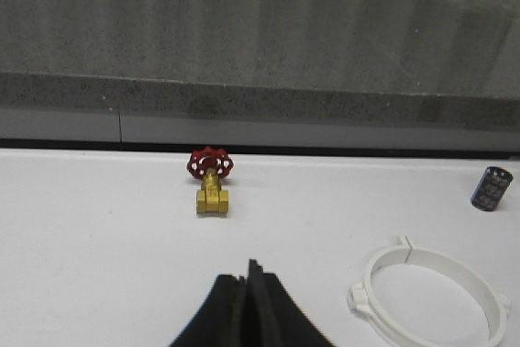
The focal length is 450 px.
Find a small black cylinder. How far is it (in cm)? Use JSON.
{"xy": [495, 181], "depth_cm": 52.0}
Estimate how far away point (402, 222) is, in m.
0.512
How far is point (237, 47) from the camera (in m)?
0.624
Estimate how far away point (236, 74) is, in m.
0.544
